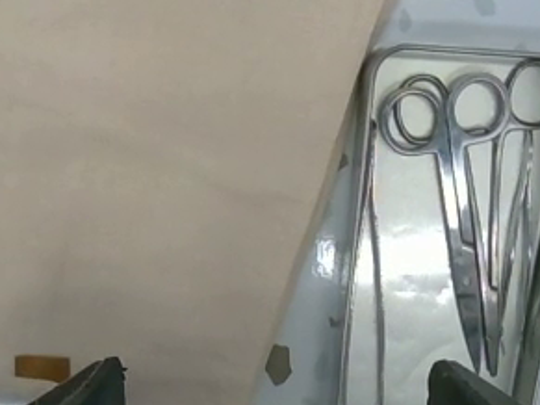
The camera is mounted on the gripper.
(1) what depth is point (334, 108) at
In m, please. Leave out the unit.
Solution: 0.308
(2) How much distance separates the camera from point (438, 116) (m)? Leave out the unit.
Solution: 0.311
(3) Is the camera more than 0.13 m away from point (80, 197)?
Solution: Yes.
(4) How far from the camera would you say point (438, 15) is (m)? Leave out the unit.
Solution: 0.306
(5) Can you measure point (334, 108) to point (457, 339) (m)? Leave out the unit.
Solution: 0.121
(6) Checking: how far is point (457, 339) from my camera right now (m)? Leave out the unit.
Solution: 0.334
